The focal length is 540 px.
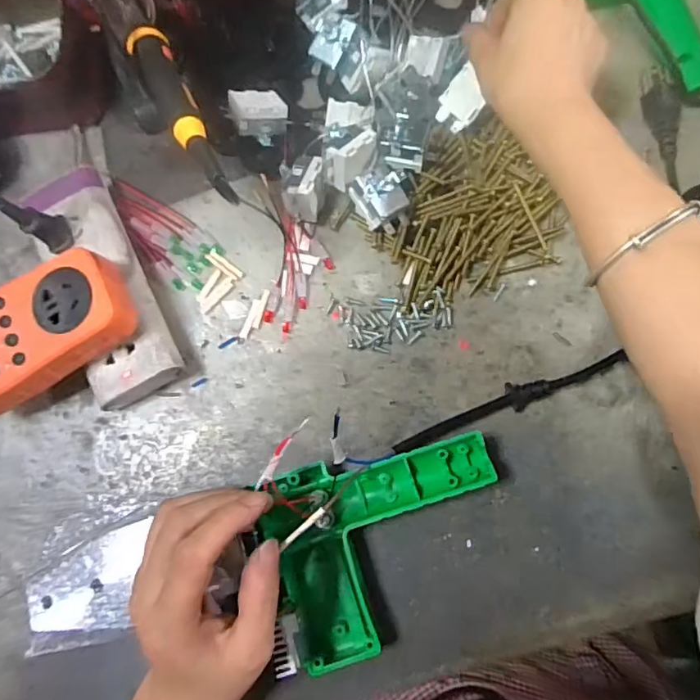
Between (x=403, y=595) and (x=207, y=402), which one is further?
(x=207, y=402)

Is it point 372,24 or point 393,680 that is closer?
point 393,680

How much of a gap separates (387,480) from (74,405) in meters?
0.23

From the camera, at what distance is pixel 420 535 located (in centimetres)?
36.1

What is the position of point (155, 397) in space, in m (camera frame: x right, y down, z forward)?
(-0.140, 0.034, 0.394)

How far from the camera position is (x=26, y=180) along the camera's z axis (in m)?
0.43

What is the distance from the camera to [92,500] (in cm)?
36.2

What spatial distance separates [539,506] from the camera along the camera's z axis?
35.7 centimetres

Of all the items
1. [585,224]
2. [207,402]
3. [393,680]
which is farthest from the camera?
[207,402]

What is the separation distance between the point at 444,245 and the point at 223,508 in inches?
9.45

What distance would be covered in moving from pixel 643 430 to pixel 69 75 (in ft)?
1.58

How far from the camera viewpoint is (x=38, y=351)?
342 millimetres

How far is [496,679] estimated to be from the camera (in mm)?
420

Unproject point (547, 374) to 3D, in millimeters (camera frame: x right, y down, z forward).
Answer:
(139, 17, 380)

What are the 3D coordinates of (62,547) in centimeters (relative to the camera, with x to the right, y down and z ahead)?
(-18.7, 12.8, 35.6)

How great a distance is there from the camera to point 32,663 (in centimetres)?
34.9

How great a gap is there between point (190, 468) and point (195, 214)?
0.19m

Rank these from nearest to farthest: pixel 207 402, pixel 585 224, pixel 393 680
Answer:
pixel 585 224 → pixel 393 680 → pixel 207 402

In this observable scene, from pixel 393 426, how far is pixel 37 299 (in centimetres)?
24.5

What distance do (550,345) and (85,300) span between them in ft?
1.02

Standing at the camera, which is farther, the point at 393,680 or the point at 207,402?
the point at 207,402

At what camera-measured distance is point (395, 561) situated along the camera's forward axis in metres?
0.36

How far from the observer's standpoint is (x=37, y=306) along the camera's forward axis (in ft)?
1.14
